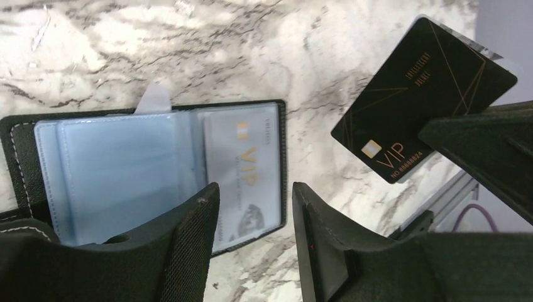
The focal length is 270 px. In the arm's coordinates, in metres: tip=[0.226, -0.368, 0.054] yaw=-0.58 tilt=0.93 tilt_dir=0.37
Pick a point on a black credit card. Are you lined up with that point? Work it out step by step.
Black credit card: at (437, 80)
Spot straight below the gripper: (224, 176)
Error right in the image ≈ 0.071 m
Error up in the image ≈ 0.057 m
Image right, in the arm's axes = (cos(yaw), sin(yaw)) = (cos(-0.58), sin(-0.58)) = (0.836, -0.548)
Image up, in the arm's axes = (-sin(yaw), cos(yaw)) = (0.548, 0.836)
Move = error right × image right + error up × image up = 0.071 × (0.836, -0.548) + 0.057 × (0.548, 0.836) = (0.091, 0.009) m
Goal = tip + move = (0.226, -0.368) + (0.091, 0.009) = (0.317, -0.359) m
Distance to move = √(0.091² + 0.009²) = 0.091 m
Lined up (within 0.02 m)? 0.091 ≥ 0.02, so no
